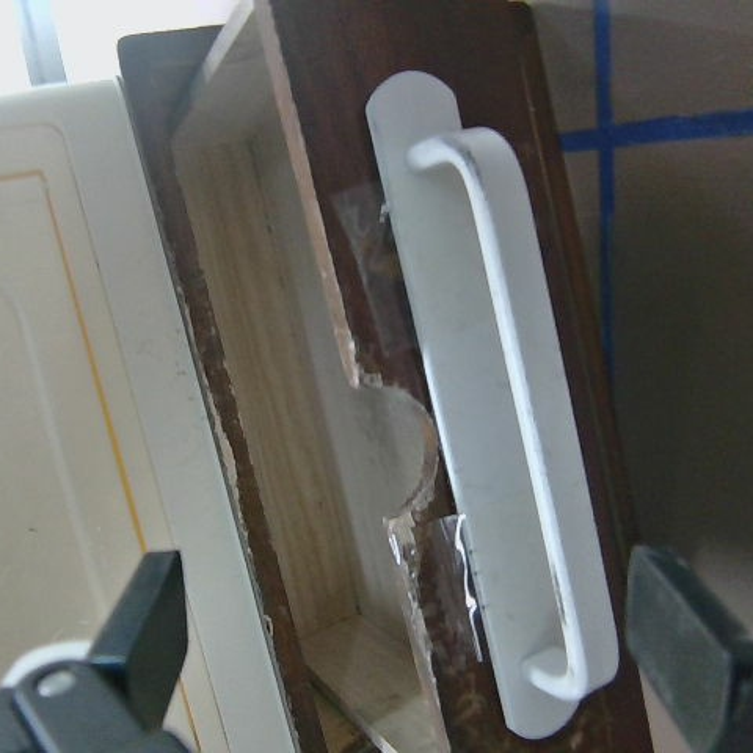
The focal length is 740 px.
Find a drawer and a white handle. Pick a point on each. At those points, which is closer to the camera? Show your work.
Drawer: pixel (247, 109), depth ≈ 32.0 cm
White handle: pixel (476, 377), depth ≈ 20.6 cm
Compare the depths: 20.6 < 32.0
Closer to the camera: white handle
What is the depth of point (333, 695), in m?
0.345
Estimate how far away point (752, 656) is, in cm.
10.6
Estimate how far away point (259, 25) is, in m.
0.193
